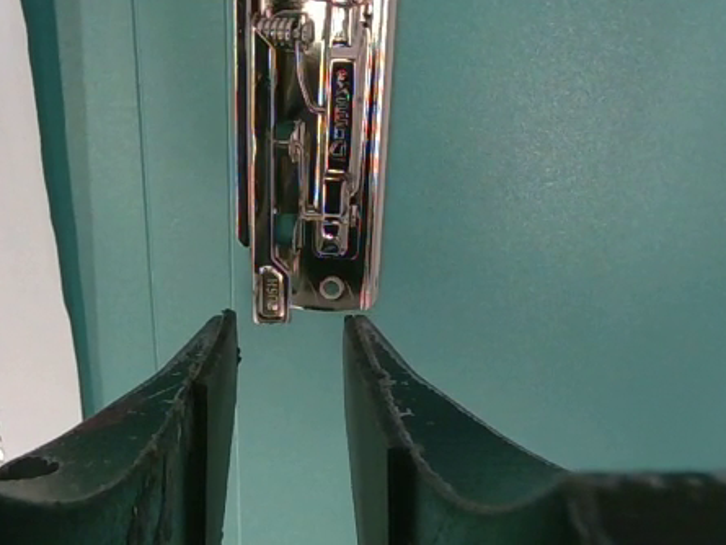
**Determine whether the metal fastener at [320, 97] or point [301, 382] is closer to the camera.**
metal fastener at [320, 97]

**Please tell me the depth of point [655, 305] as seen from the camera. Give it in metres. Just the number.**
0.176

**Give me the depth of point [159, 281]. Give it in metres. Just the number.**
0.174

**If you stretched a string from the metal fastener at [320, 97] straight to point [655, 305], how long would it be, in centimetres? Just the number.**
9.5

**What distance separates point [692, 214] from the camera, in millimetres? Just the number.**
167

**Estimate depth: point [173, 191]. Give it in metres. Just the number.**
0.164

